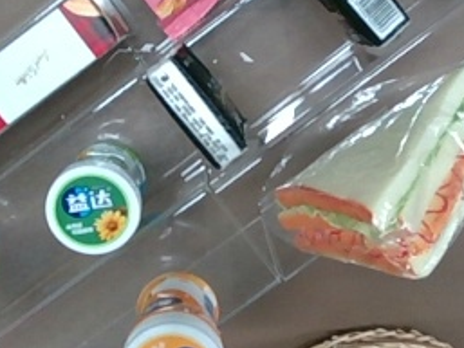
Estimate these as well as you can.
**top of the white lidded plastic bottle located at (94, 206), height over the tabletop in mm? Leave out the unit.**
170

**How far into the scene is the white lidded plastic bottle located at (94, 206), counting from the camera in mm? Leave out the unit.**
406

